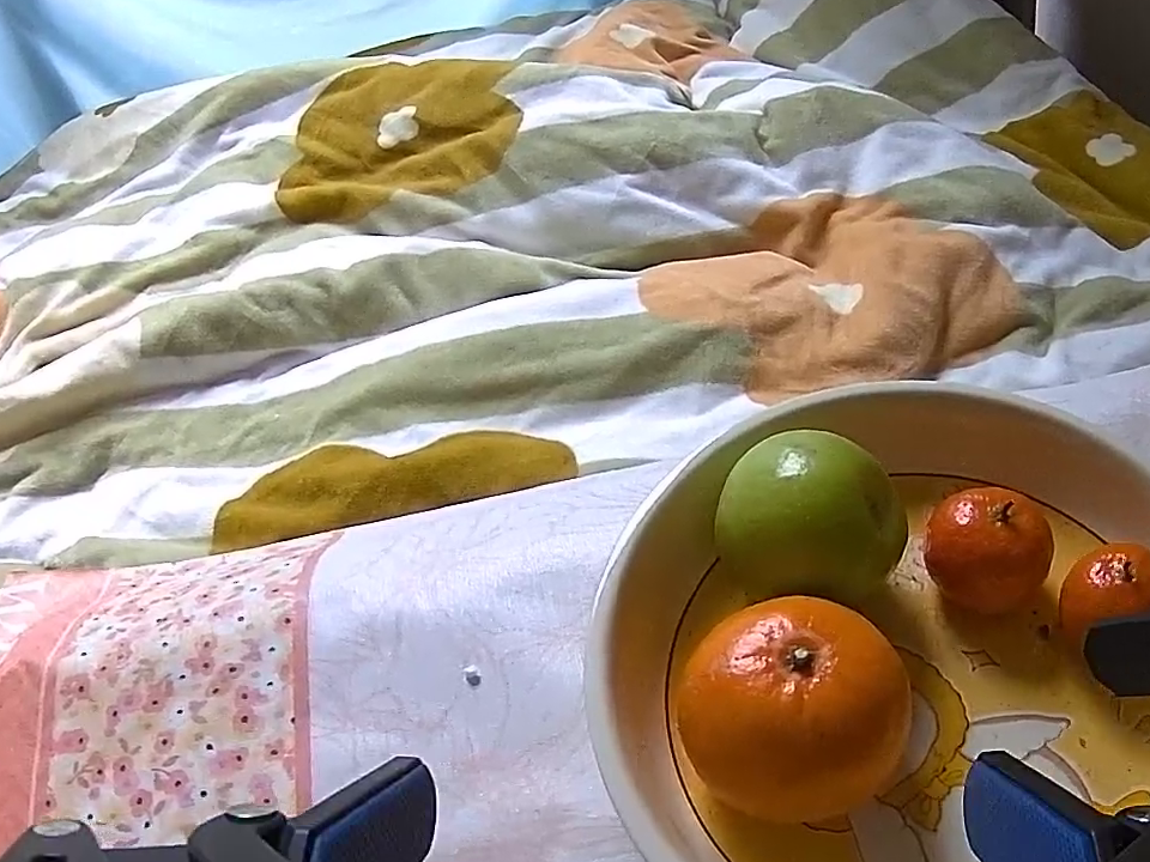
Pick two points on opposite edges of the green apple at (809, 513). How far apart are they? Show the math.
True size ≈ 5.5 cm
Endpoints: (716, 508), (907, 520)
Apparent size = √((907 − 716)² + (520 − 508)²) = 191 px
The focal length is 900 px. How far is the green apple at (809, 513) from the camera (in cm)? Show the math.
Depth = focal length × true size / apparent size = 900 × 5.5 / 191 = 25.9 cm
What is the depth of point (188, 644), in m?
0.278
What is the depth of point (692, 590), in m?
0.266
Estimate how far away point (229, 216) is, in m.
0.749
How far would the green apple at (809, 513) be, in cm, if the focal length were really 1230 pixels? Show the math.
Depth = focal length × true size / apparent size = 1230 × 5.5 / 191 = 35.4 cm
